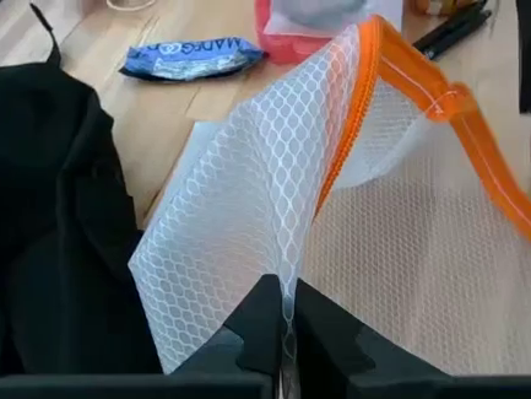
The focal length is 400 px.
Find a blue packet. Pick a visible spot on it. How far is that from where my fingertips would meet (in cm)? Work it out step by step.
Where the fingertips would meet: at (284, 294), depth ≈ 11.0 cm
Blue packet: at (210, 59), depth ≈ 34.6 cm
Ahead = object depth - fingertip depth = 34.6 - 11.0 = 23.6 cm
Right of the fingertips ≈ -4.2 cm
Down from the fingertips ≈ -16.3 cm
Straight-line distance = √(ahead² + right² + down²) = √(23.6² + (-4.2)² + (-16.3)²) = 29.0 cm
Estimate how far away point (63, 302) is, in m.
0.202
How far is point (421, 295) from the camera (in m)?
0.230
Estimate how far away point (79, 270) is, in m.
0.209
